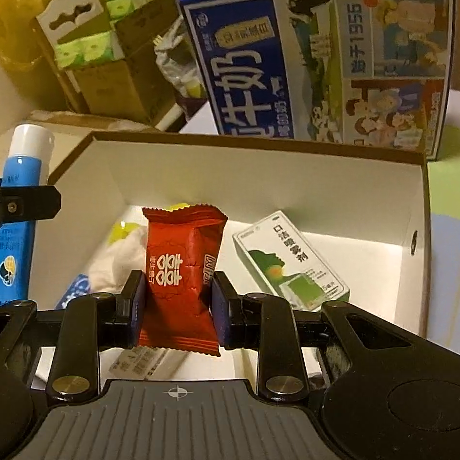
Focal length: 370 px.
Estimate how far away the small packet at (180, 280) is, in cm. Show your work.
Real size ≈ 5.6 cm
Edges: (177, 348), (185, 208)
Size in the image = sqrt((185 - 177)^2 + (348 - 208)^2) = 140 px
Depth = focal length * real size / size in the image = 370 * 5.6 / 140 = 14.8 cm
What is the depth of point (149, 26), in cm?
117.5
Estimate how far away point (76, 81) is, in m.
1.266
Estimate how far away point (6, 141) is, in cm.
149.1
